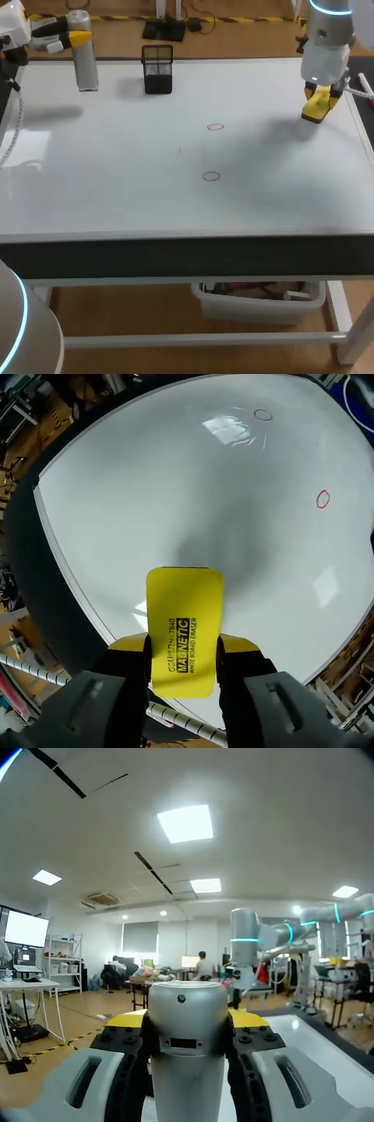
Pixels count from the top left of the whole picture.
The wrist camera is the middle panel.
| sensor-to-surface at 197,637 distance | 0.092 meters. |
| the surface at 52,499 observed depth | 0.175 meters. |
| viewer distance to the eraser near 186,632 | 0.092 meters. |
| sensor-to-surface at 277,491 distance | 0.167 meters. |
| distance between the surface at 184,674 and the surface at 286,648 | 0.171 meters. |
| distance camera to the surface at 304,567 | 0.169 meters. |
| the surface at 286,648 compared to the surface at 184,674, nearer | The surface at 184,674. |
